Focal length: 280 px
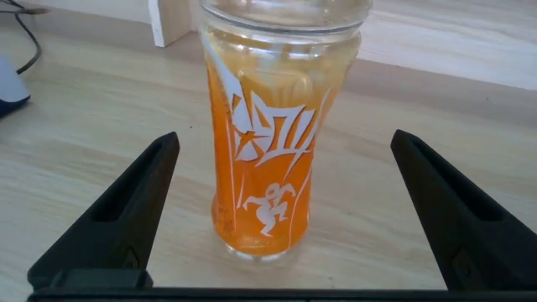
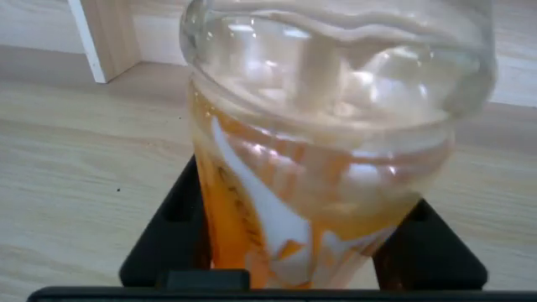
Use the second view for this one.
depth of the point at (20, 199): 25.7 centimeters
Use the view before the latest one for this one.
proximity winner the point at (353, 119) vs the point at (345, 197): The point at (345, 197)
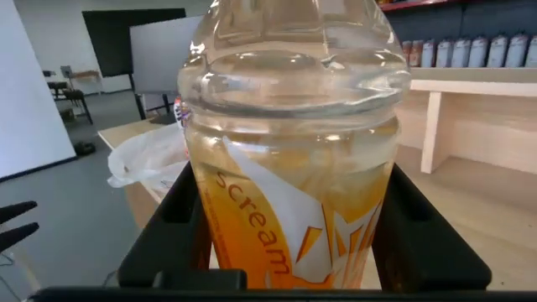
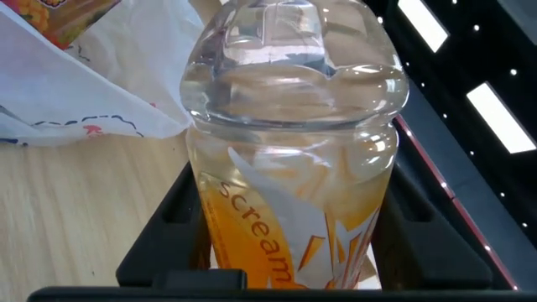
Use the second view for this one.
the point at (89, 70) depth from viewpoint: 49.2 centimeters
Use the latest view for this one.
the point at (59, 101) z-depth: 19.4 centimeters
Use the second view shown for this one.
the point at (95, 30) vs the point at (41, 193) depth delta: 15.2 centimeters
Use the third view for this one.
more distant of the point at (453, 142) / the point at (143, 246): The point at (453, 142)
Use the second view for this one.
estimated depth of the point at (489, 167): 33.2 centimeters
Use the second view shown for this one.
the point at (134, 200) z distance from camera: 26.3 centimeters
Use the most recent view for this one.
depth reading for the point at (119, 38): 29.0 centimeters
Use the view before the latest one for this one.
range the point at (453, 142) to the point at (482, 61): 160.8 centimeters
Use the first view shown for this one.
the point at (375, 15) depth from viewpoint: 47.6 centimeters
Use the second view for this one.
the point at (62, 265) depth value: 21.0 centimeters
